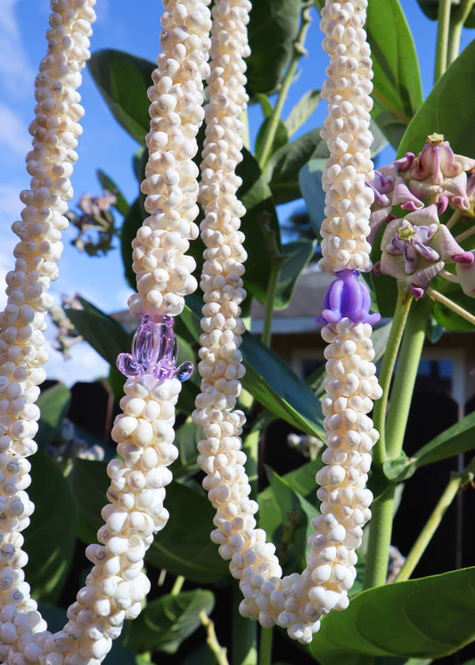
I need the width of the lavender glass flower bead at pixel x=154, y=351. 2.2 cm
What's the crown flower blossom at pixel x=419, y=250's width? 2.8 cm
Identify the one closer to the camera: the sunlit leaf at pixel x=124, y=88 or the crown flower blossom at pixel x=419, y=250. The crown flower blossom
